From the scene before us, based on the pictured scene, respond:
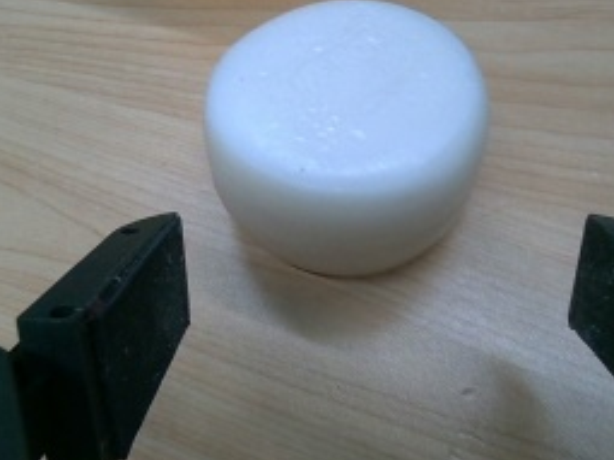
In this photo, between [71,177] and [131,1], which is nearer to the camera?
[71,177]

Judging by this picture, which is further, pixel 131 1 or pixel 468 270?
pixel 131 1

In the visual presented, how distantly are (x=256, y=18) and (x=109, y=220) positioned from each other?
90 mm

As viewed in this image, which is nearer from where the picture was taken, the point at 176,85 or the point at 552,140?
the point at 552,140

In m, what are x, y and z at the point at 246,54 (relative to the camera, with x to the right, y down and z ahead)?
(-0.014, -0.040, 0.120)

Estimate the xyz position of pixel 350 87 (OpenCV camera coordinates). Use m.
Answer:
(0.009, -0.031, 0.112)

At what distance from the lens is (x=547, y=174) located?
14.1cm

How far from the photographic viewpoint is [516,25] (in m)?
0.174

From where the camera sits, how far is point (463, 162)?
0.107 m

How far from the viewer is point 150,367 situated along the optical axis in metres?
0.079

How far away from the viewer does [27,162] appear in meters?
0.158

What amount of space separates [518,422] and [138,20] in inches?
6.92

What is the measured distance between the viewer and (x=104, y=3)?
196 mm

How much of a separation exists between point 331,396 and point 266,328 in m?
0.022

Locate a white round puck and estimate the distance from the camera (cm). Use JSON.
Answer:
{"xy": [345, 128], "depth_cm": 10.7}

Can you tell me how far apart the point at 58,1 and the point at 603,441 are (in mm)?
222

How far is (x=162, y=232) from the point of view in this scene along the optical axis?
0.284 ft

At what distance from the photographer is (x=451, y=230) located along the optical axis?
5.30 inches
